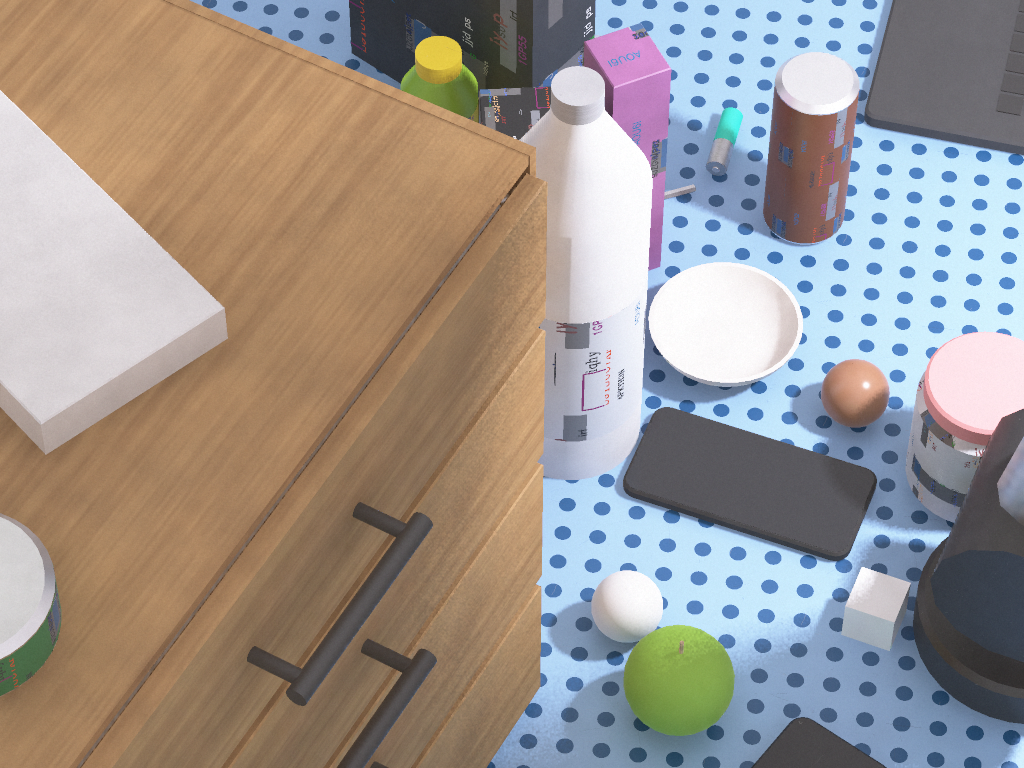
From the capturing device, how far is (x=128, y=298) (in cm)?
157.5

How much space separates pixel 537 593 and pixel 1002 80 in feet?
1.930

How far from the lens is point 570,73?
1.909 metres

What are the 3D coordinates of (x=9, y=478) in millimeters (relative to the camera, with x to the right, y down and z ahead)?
(-226, 43, 1542)

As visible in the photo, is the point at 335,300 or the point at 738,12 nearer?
the point at 335,300

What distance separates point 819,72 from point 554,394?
0.914ft

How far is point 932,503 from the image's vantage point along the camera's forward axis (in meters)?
2.094

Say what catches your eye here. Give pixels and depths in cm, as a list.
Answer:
- jar (961, 414): 203.2 cm
- bottle (591, 278): 196.9 cm

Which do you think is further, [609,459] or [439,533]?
[609,459]

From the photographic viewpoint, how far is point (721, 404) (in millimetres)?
2159

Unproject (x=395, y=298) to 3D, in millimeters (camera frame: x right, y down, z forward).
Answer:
(-55, -40, 1606)

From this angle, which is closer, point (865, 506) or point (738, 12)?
point (865, 506)

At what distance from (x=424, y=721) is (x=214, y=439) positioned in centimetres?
33.6

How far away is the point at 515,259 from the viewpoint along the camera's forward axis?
1.666 m

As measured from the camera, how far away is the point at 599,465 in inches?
83.34

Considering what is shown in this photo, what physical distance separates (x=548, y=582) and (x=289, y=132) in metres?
0.491

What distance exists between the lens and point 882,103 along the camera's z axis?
229.9 centimetres

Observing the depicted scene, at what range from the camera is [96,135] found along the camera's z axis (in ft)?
5.473
